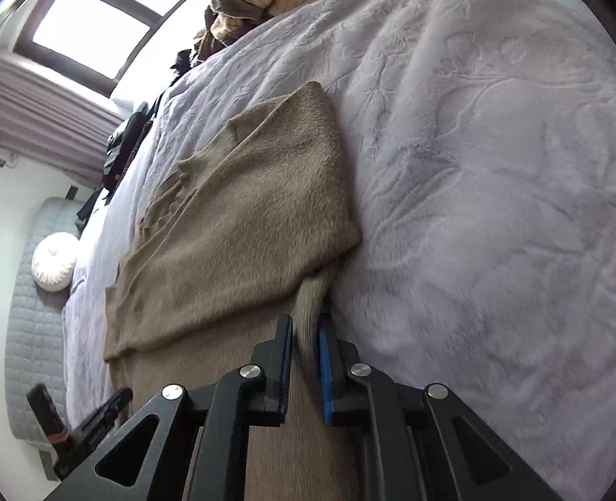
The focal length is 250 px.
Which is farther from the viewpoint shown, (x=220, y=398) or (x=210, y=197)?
(x=210, y=197)

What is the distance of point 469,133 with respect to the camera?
0.093 metres

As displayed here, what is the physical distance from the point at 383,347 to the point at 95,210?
1.685 meters

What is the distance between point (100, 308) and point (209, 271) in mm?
464

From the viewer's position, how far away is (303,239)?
0.134 meters

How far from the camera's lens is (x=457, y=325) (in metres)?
0.079

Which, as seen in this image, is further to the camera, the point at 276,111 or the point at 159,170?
the point at 159,170

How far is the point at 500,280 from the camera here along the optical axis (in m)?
0.072

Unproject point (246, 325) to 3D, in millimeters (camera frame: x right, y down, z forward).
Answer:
(-38, 46, 148)

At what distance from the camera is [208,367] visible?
0.511ft

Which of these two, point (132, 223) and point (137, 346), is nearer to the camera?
point (137, 346)

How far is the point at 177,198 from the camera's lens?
28.6 centimetres

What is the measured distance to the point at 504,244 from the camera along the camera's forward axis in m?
0.074

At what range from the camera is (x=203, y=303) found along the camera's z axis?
0.560 feet

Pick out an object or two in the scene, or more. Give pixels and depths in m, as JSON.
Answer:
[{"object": "bed", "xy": [494, 182], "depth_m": 0.082}]

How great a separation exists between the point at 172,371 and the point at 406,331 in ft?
0.647

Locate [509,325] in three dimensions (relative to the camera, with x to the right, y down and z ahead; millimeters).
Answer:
(69, 25, 64)

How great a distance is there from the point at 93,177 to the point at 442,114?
2.562 meters
